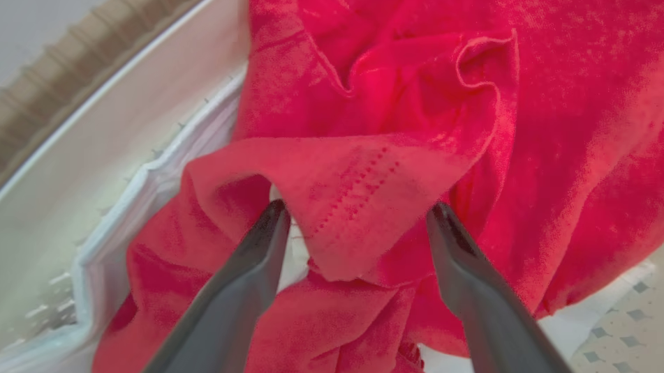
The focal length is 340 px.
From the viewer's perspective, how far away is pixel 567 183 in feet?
0.37

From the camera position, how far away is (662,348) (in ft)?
0.41

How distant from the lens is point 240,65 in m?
0.14

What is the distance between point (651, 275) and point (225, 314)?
177 millimetres

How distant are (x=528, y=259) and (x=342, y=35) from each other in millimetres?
109

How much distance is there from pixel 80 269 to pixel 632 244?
196 millimetres

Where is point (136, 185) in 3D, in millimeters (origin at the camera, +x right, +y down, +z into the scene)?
(-70, 0, 126)

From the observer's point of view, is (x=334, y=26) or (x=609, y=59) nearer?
(x=609, y=59)

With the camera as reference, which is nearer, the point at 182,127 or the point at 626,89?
the point at 626,89

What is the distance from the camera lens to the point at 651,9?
0.10 metres

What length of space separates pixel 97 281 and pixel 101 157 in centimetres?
4.5

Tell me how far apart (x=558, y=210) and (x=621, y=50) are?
0.05 metres

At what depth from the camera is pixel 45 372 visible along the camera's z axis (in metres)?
0.11

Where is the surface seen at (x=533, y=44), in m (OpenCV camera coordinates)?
(0.070, -0.049, 0.117)

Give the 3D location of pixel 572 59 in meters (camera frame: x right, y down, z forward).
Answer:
(0.082, -0.043, 0.113)

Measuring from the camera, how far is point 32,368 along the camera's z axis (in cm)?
10.8

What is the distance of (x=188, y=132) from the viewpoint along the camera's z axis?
13.5 cm

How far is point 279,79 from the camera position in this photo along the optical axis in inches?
5.10

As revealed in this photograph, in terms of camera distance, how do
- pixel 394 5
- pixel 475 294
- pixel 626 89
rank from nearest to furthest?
pixel 475 294
pixel 626 89
pixel 394 5

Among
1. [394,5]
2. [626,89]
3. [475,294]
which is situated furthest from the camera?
[394,5]

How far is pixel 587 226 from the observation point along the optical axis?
4.85 inches

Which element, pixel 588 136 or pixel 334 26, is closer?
pixel 588 136

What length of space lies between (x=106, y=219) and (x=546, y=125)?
6.29 inches
